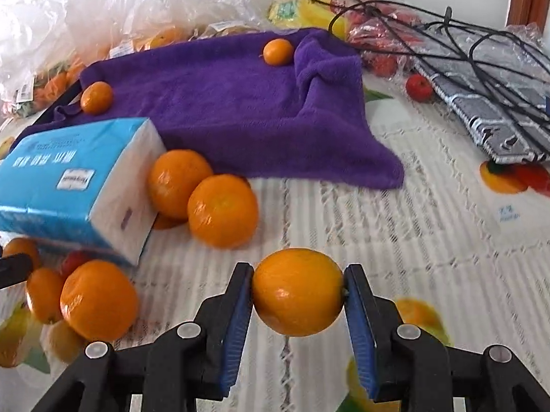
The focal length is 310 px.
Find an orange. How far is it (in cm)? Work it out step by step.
Position in the image: (223, 206)
Endpoints: (223, 174), (223, 248)
Apparent span = 248 − 174 = 74 px
Real span ≈ 4.1 cm
Distance = focal length × real span / apparent span = 310 × 4.1 / 74 = 17.2 cm
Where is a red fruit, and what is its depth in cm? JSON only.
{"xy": [75, 259], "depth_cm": 15.2}
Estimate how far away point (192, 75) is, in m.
0.345
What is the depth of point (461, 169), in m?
0.205
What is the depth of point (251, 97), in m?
0.290
